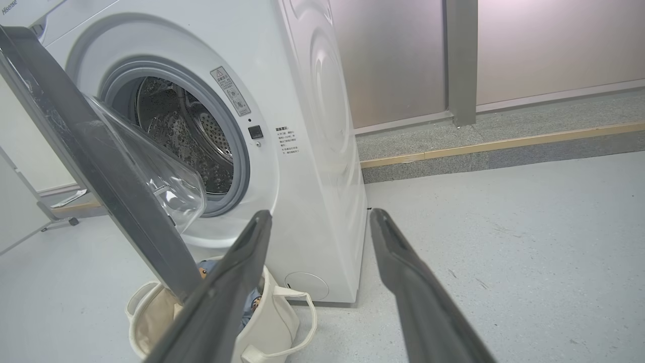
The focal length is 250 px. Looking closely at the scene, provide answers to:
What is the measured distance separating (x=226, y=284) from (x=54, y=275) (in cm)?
179.9

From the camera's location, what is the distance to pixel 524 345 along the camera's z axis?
1.514ft

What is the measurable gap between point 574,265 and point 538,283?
0.110 metres

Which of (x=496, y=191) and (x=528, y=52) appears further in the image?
(x=528, y=52)

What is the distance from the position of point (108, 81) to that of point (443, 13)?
1253mm

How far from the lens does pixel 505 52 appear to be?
1.074m

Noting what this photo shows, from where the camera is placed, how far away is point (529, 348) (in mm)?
455

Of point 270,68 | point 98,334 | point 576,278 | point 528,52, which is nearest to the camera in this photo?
point 270,68

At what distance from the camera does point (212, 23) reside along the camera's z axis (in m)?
0.367

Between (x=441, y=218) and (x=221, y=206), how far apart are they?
27.44 inches

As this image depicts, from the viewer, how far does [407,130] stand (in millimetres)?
1283

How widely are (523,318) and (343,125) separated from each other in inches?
23.76

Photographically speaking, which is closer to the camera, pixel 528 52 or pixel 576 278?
pixel 576 278

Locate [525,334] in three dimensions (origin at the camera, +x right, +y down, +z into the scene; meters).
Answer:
(0.417, 0.311, 0.478)

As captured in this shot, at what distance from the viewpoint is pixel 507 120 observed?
1.093m

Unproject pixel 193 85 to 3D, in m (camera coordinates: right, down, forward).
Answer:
(-0.222, -0.167, 0.436)

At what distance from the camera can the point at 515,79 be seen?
1.115m

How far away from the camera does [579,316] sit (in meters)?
0.472

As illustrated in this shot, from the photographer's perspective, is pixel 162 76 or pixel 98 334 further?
pixel 98 334

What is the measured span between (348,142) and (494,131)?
734 millimetres

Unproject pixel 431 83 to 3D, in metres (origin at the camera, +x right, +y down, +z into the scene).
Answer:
(0.553, -0.480, 1.221)

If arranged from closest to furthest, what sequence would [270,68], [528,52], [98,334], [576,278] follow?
[270,68]
[576,278]
[98,334]
[528,52]

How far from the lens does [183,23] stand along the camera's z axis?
375 millimetres
